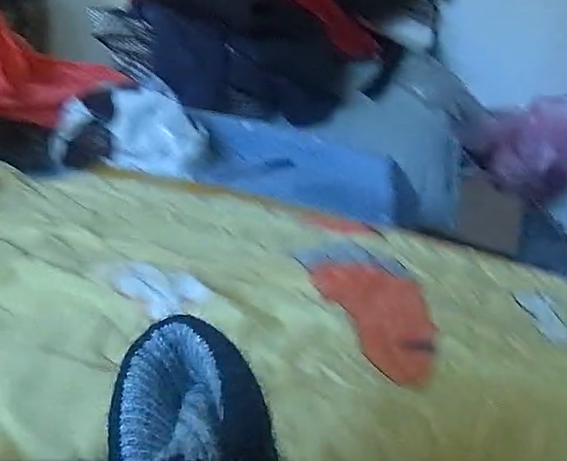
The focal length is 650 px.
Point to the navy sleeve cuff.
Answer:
(190, 419)

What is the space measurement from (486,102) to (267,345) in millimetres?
2010

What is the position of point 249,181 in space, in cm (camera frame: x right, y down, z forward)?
(-4.0, -6.1, 79.0)

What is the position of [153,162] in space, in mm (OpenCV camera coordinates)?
(-148, -80, 739)

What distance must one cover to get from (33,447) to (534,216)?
1.98 metres

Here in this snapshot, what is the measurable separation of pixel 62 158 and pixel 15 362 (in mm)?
463

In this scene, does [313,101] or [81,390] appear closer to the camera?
[81,390]

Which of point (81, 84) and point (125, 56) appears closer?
point (81, 84)

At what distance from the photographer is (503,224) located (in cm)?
189.3

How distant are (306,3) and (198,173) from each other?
0.96 meters

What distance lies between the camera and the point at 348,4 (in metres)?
1.71

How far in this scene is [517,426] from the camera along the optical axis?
377 mm

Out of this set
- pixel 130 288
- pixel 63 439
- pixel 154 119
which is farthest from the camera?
pixel 154 119

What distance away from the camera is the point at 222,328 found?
1.322ft

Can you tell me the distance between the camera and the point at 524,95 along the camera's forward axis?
215.7cm

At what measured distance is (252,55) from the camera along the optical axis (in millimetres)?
1532

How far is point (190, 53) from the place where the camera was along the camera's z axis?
1.50 meters

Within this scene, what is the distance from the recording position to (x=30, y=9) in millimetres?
2365
